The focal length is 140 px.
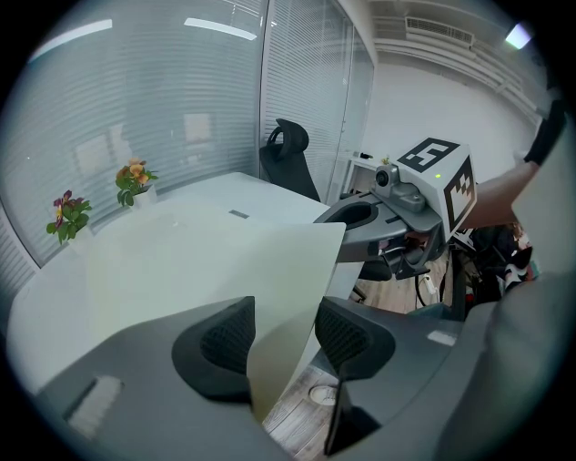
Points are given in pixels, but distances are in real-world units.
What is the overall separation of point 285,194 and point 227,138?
0.38 m

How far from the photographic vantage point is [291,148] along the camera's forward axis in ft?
1.59

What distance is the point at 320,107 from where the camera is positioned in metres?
0.76

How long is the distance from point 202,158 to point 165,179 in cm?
16.2

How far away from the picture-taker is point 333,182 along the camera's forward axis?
1342mm

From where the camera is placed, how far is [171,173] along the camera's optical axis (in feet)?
1.25

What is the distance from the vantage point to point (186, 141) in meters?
0.37

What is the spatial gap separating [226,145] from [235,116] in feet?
0.44

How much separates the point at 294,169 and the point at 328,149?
678mm

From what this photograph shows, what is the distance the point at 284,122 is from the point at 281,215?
0.41 metres

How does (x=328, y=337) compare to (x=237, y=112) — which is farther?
(x=237, y=112)

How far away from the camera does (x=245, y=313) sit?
0.08m

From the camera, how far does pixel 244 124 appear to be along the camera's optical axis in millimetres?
503

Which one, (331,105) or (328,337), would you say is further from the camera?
(331,105)

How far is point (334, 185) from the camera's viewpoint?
1.38 metres

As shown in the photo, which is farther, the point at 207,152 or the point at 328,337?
the point at 207,152

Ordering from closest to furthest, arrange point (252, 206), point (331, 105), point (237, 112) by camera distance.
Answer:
point (252, 206) < point (237, 112) < point (331, 105)

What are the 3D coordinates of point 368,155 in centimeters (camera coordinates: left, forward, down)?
(-98.8, 139.9, -91.4)

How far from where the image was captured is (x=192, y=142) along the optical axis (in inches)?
15.22

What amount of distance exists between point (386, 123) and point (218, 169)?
6.229 ft

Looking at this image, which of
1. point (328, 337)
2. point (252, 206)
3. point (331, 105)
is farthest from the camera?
point (331, 105)

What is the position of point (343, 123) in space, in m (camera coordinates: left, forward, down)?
(-0.522, 1.031, -1.000)

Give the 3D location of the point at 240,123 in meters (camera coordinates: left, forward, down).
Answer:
(0.206, 0.488, -0.469)
